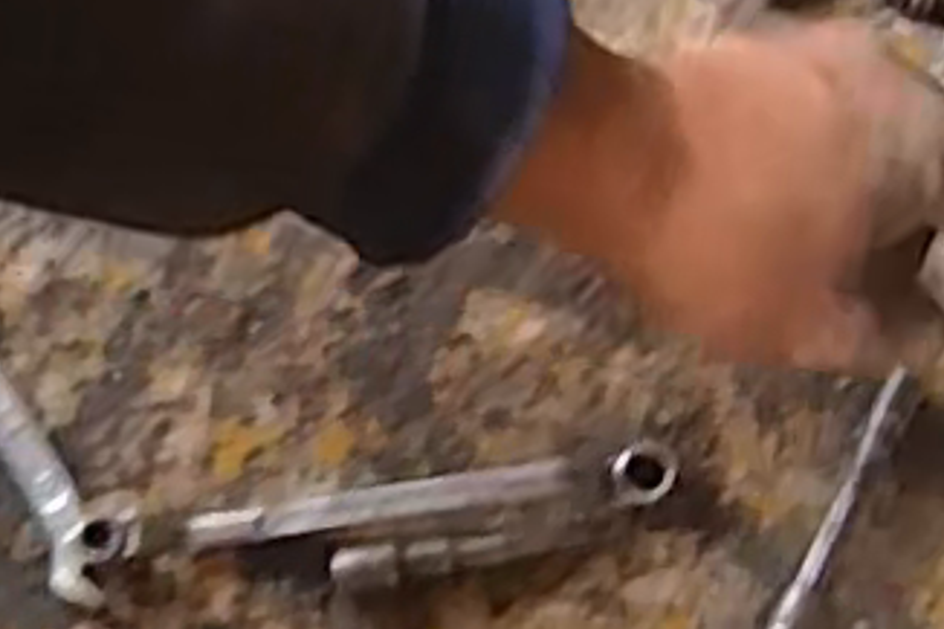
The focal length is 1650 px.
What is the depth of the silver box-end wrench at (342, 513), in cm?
46.8
